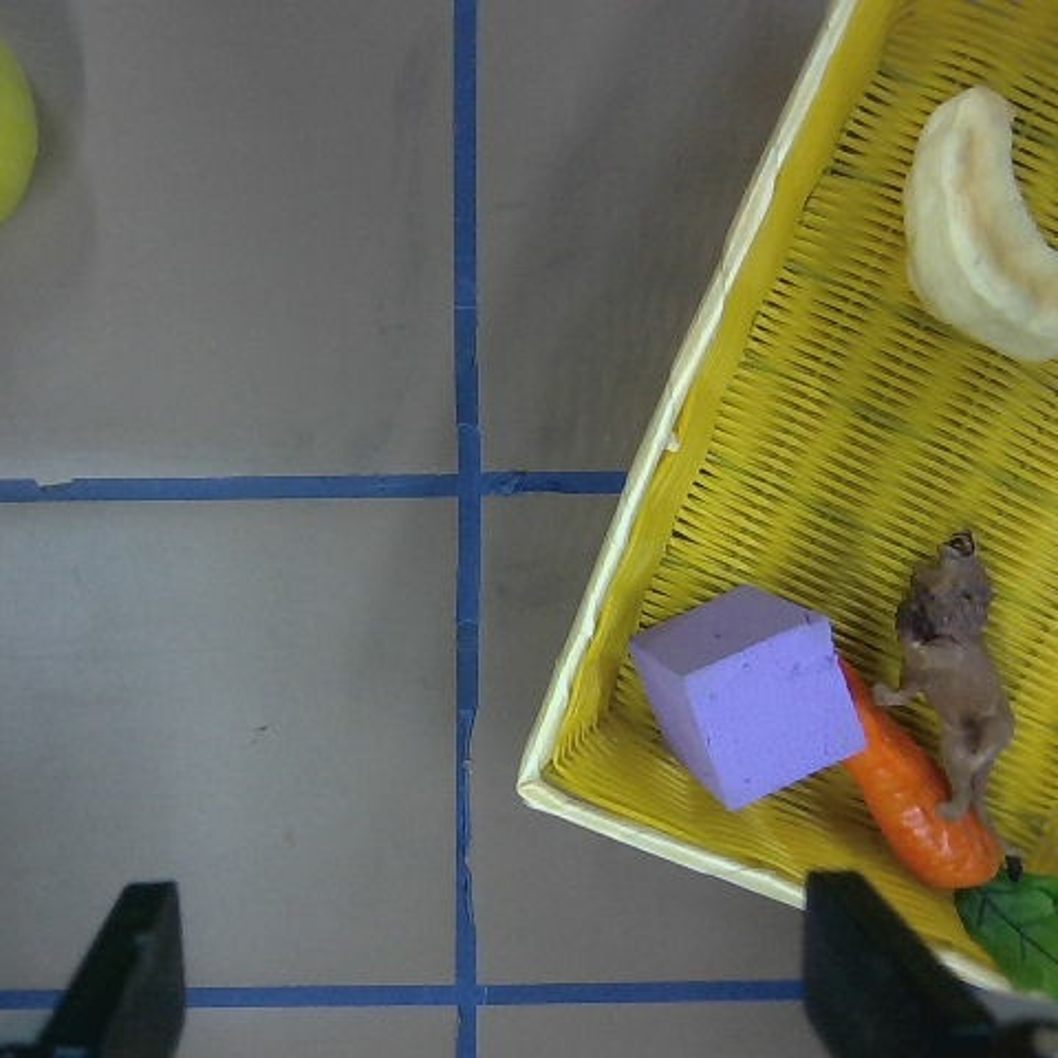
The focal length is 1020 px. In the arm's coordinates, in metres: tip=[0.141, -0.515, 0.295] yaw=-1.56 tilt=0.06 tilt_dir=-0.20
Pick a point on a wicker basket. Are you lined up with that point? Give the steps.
Wicker basket: pixel (834, 430)
Spot straight below the gripper: (435, 629)
Offset right in the picture ≈ 0.174 m
Offset up in the picture ≈ 0.083 m
Picture right, in the arm's axes = (cos(yaw), sin(yaw)) = (cos(-1.56), sin(-1.56)) = (0.011, -1.000)
Picture up, in the arm's axes = (-sin(yaw), cos(yaw)) = (1.000, 0.011)
Move = offset right · picture right + offset up · picture up = 0.174 · (0.011, -1.000) + 0.083 · (1.000, 0.011) = (0.085, -0.173) m
Target = tip + move = (0.141, -0.515) + (0.085, -0.173) = (0.226, -0.688) m
Distance to move = √(0.085² + (-0.173)²) = 0.193 m
Lined up (within 0.02 m)? 0.193 ≥ 0.02, so no
